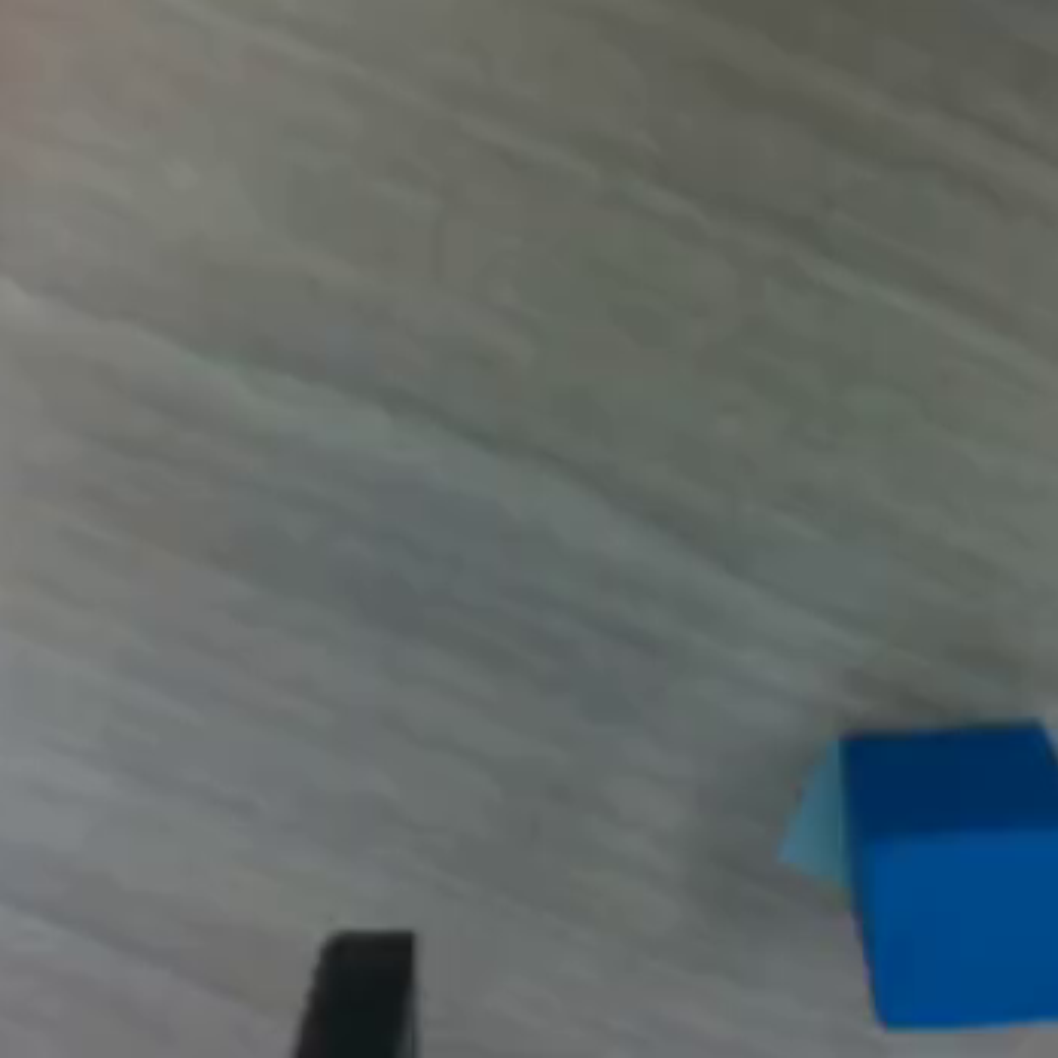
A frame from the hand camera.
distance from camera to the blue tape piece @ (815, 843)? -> About 24.1 cm.
